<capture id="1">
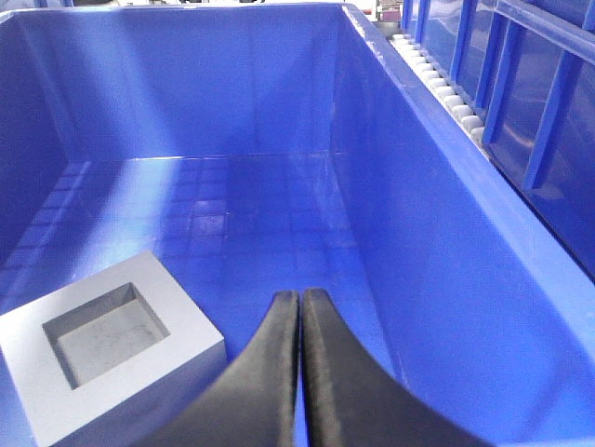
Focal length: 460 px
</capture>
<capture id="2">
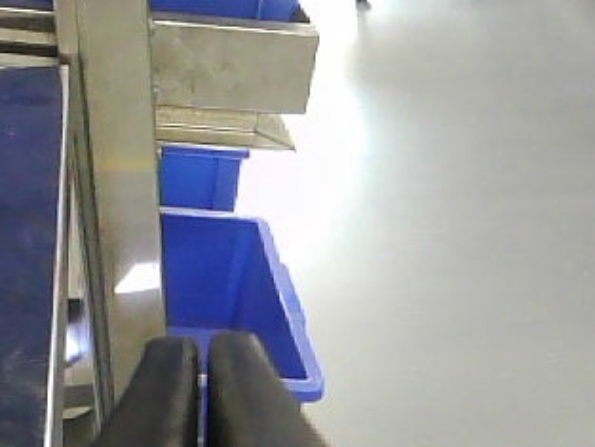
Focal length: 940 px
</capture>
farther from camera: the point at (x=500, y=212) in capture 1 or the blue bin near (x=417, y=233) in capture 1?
The blue bin near (x=417, y=233) in capture 1
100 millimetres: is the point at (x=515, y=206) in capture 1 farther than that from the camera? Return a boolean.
True
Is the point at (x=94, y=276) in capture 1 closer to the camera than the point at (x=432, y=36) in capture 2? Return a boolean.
True
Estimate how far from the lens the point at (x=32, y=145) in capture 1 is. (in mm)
About 459 millimetres
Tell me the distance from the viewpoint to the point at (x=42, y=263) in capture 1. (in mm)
About 399 millimetres
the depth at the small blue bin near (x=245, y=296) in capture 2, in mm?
About 1236 millimetres
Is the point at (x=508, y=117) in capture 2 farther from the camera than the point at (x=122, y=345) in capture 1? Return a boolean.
True
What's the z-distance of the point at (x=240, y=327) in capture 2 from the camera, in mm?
About 1252 millimetres
